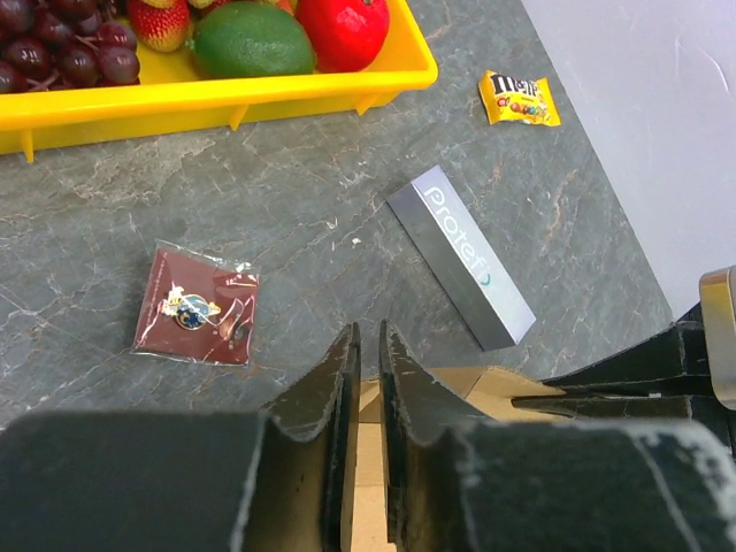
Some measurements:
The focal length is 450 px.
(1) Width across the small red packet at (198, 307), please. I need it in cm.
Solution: 6.7
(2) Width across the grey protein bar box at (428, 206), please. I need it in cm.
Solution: 5.4
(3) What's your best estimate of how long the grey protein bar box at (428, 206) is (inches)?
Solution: 6.5
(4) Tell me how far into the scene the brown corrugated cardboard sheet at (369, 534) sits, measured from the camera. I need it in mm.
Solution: 285
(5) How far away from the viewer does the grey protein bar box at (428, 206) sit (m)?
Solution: 0.376
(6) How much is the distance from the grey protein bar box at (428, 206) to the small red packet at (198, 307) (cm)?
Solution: 19.8
